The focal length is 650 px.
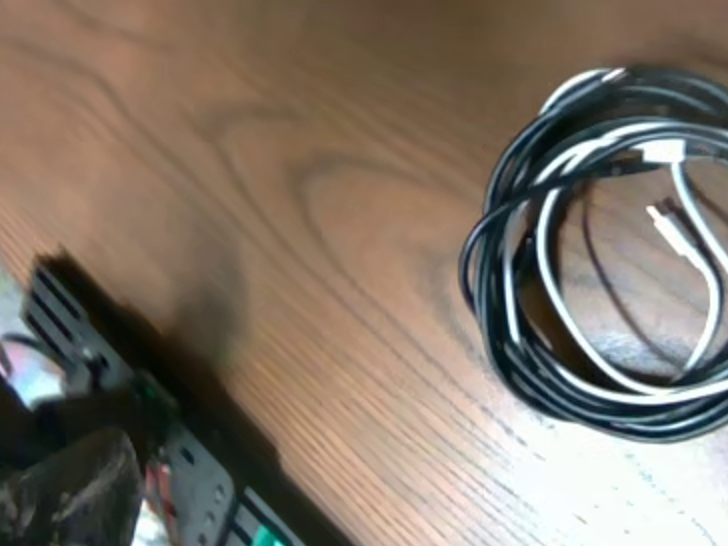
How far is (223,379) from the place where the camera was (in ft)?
1.427

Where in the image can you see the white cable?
(581, 347)

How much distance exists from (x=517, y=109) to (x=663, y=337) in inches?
4.79

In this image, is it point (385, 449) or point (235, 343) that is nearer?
point (385, 449)

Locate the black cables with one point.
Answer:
[499,337]

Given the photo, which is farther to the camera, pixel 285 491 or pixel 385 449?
pixel 285 491

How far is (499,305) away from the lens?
0.894 feet

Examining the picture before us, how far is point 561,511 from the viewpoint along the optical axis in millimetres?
285

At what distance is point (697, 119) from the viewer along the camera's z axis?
24.1cm

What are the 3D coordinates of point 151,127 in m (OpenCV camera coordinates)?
(-0.151, -0.106, 0.483)

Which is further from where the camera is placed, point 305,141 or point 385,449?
point 305,141

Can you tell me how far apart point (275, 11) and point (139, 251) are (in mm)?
203

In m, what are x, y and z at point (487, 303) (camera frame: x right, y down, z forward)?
(0.052, 0.012, 0.270)

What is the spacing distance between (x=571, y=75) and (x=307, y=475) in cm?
26.4

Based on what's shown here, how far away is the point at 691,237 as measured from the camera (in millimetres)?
246

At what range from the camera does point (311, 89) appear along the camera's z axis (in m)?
0.380

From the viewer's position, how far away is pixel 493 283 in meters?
0.272

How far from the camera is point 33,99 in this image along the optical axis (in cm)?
59.8

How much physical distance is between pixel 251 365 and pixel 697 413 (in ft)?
0.875
